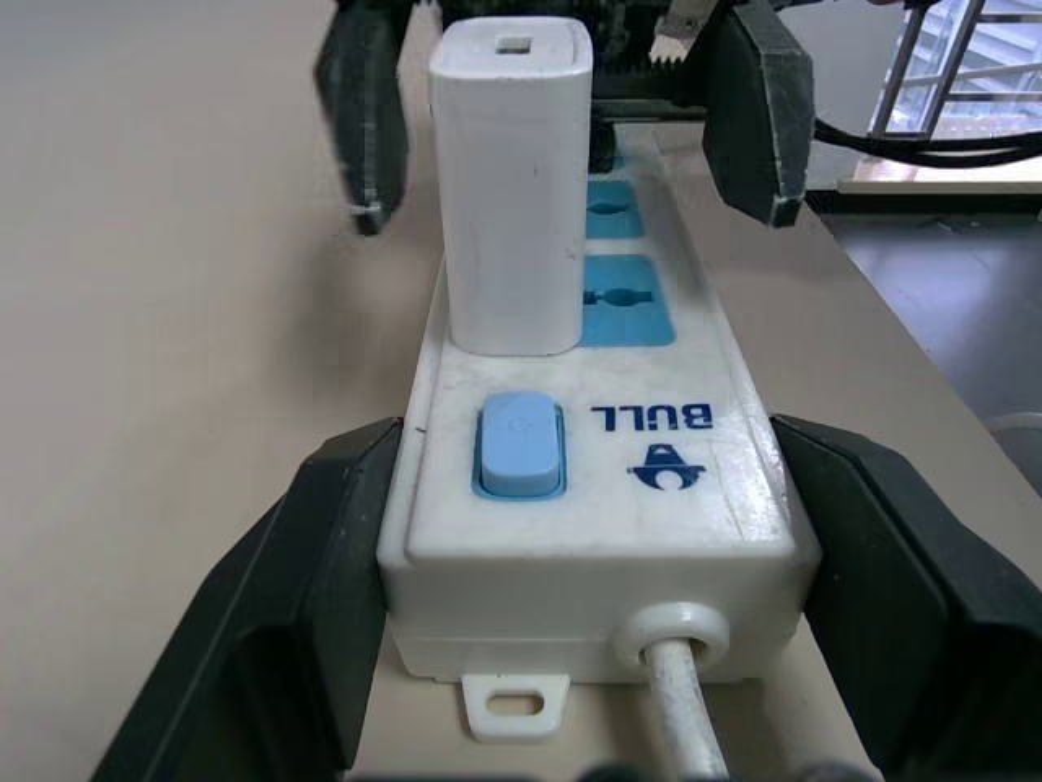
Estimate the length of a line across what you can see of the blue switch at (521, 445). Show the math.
Real size: about 1.2 cm
Edge pixels: (476, 445), (564, 445)
Apparent size = 564 - 476 = 88 px
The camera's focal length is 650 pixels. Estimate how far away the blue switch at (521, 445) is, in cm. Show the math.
Distance from the camera = focal length * real size / apparent size = 650 * 1.2 / 88 = 8.9 cm
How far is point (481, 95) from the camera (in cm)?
8.6
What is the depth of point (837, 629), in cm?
7.8
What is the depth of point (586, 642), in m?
0.091
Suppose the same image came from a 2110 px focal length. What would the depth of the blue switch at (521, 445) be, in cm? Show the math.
Distance from the camera = focal length * real size / apparent size = 2110 * 1.2 / 88 = 28.8 cm
